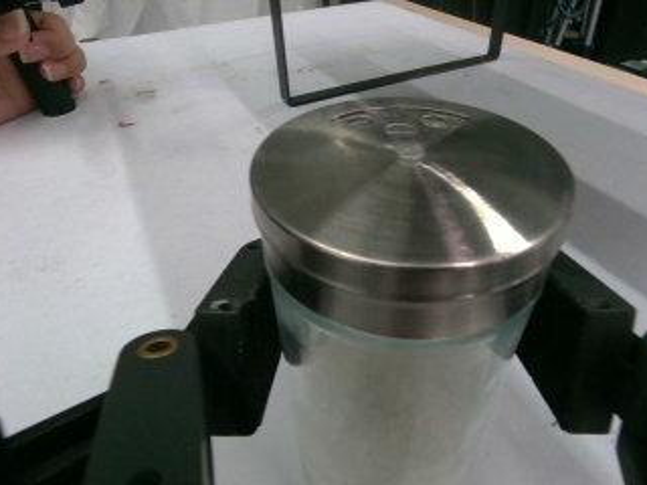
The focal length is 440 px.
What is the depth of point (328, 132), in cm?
7.6
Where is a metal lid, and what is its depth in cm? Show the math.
Position in the image: (413, 190)
Edge pixels: (255, 219), (567, 219)
Apparent size = 567 − 255 = 312 px
Physical size ≈ 4.3 cm
Distance = focal length × physical size / apparent size = 440 × 4.3 / 312 = 6.1 cm
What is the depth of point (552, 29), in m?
2.02
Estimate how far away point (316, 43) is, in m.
0.44
